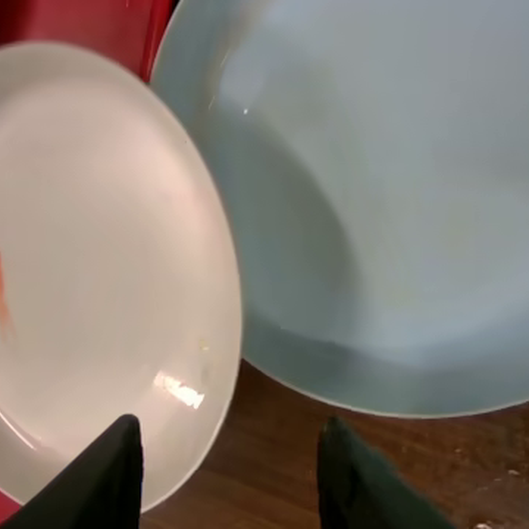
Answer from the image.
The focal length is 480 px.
To get the tool pointing straight at the light blue plate located at [447, 140], which way do I go and by how much, in centimeters? Count right and up as positive.
+7.7, +4.1
Which side would I find the white plate located at [55, 185] on relative to my fingers, left or right?
left
Estimate how far from the lens the white plate located at [55, 185] is. Answer in centimeters.
20.6
